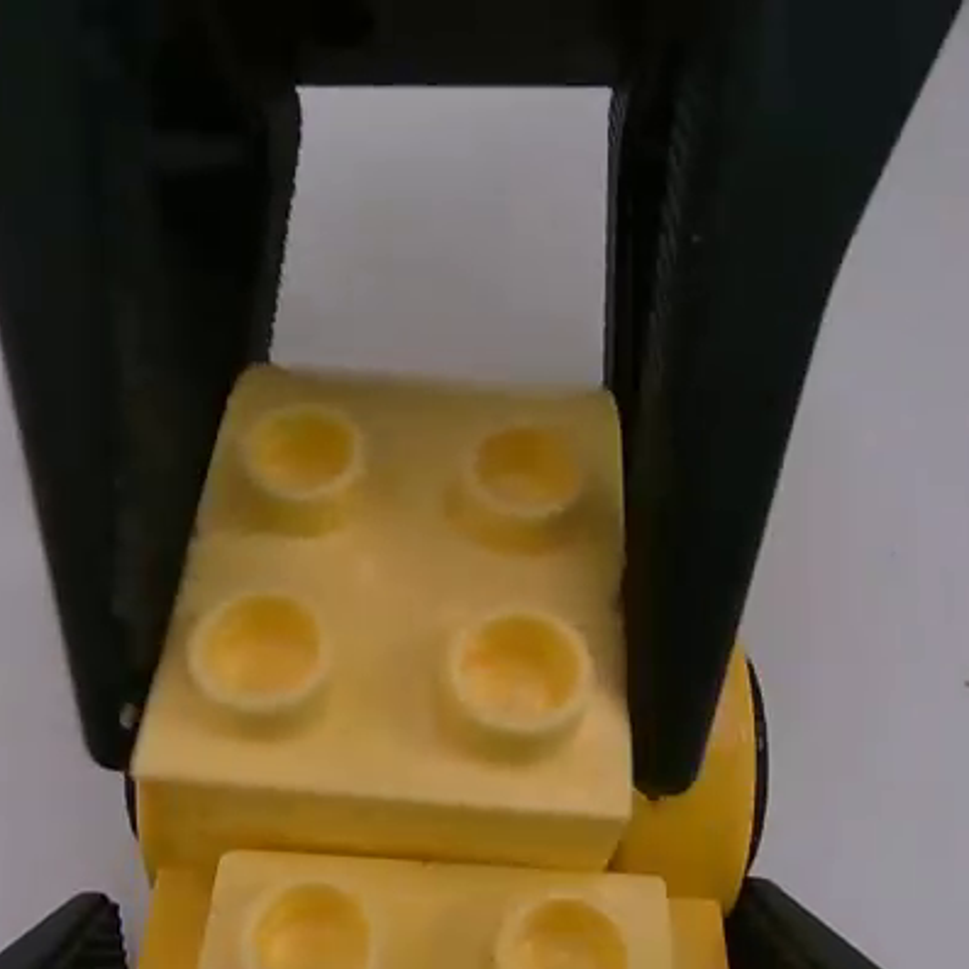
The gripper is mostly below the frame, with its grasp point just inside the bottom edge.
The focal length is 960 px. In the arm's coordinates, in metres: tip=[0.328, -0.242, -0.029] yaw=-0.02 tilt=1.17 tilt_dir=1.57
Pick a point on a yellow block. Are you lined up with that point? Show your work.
Yellow block: pixel (389, 677)
Spot straight below the gripper: (418, 940)
Error right in the picture ≈ 0.000 m
Error up in the picture ≈ 0.003 m
Picture right, in the arm's axes = (cos(yaw), sin(yaw)) = (cos(-0.02), sin(-0.02)) = (1.000, -0.020)
Picture up, in the arm's axes = (-sin(yaw), cos(yaw)) = (0.020, 1.000)
Move = error right · picture right + error up · picture up = 0.000 · (1.000, -0.020) + 0.003 · (0.020, 1.000) = (0.000, 0.003) m
Target = tip + move = (0.328, -0.242) + (0.000, 0.003) = (0.328, -0.239) m
Length of the move = √(0.000² + 0.003²) = 0.003 m
Lined up (within 0.02 m)? 0.003 < 0.02, so yes
